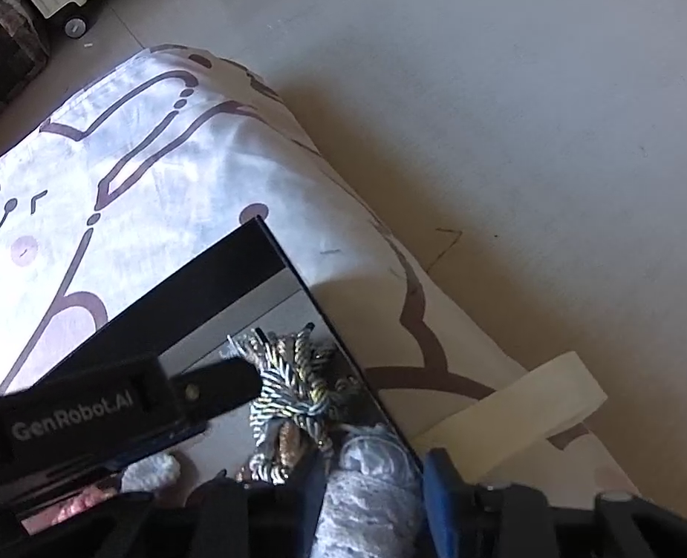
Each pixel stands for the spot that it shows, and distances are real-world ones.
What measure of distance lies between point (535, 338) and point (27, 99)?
1.044 metres

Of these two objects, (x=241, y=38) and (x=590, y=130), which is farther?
(x=241, y=38)

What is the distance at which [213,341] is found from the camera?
0.977 feet

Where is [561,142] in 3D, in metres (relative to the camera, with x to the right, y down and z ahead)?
(0.214, -0.139, 0.509)

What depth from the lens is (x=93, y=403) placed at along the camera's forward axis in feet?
0.373

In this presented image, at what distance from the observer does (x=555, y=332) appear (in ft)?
1.389

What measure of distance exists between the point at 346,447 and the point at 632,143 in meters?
0.440

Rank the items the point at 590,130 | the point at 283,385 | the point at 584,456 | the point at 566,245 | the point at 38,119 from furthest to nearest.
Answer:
the point at 38,119 > the point at 590,130 > the point at 566,245 > the point at 584,456 > the point at 283,385

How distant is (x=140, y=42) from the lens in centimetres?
88.8

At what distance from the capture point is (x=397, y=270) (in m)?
0.323

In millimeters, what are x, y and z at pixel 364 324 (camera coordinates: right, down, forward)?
(11, 24, 288)

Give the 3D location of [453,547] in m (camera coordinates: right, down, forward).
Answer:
(0.020, 0.049, 0.091)

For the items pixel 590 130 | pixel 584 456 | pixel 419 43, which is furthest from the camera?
pixel 419 43

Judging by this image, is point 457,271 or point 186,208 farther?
point 457,271

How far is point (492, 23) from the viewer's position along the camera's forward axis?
2.056 feet

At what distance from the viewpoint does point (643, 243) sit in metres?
0.434

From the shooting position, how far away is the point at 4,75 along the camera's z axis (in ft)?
3.058

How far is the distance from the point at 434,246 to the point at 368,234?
162 mm

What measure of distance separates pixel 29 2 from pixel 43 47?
0.113 meters

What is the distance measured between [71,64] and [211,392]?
105.8 cm

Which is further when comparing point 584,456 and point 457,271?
point 457,271

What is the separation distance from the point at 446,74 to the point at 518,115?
0.352ft

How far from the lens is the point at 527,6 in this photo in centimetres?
62.7
